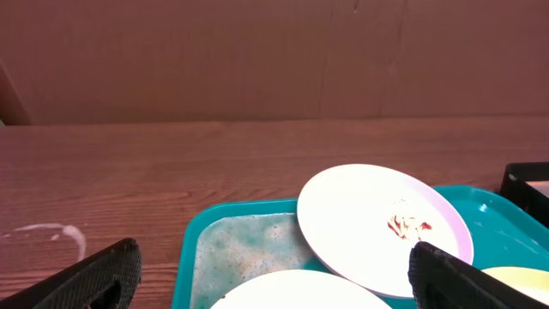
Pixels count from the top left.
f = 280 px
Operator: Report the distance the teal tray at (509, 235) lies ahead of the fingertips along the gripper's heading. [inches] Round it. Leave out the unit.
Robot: 7
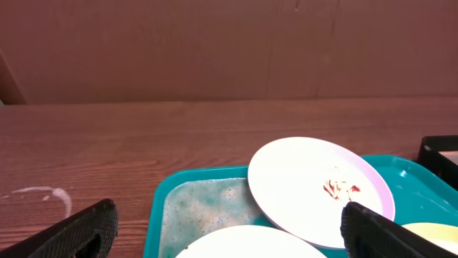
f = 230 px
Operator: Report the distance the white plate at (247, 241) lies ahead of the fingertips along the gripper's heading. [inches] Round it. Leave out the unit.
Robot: 3
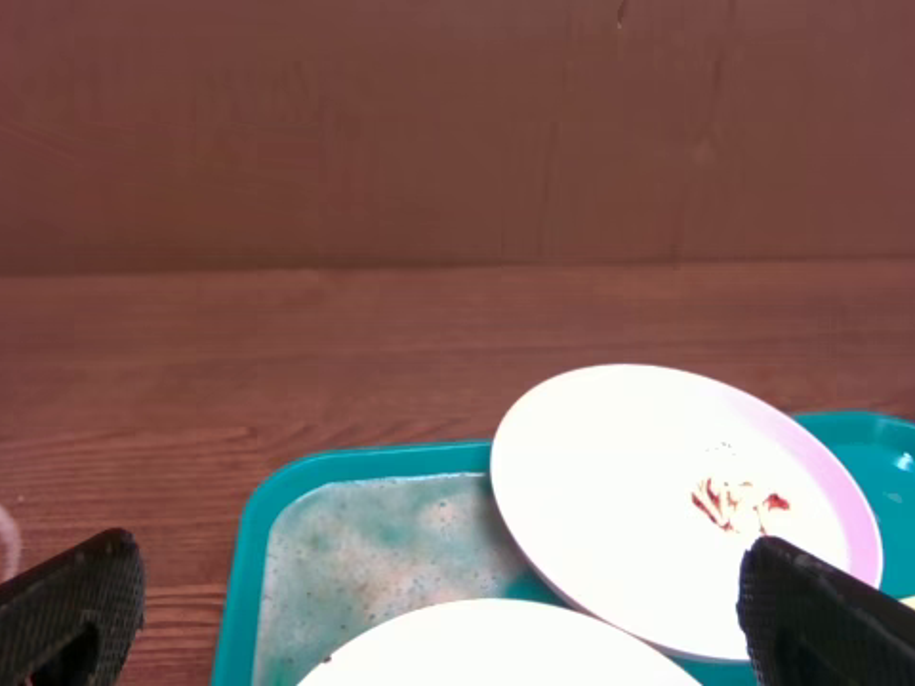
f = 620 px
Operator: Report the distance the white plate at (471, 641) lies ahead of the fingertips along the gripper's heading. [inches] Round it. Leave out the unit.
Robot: 3
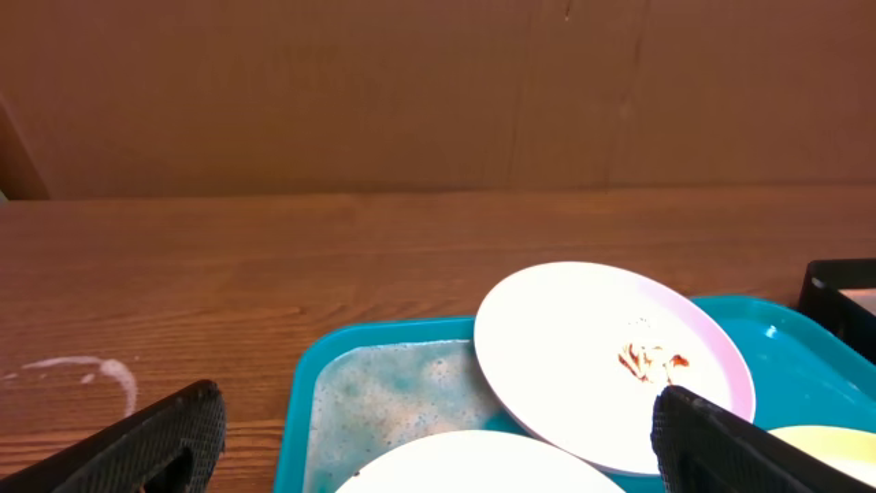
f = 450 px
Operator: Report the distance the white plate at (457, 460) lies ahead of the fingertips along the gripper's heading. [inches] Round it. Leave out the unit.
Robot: 3
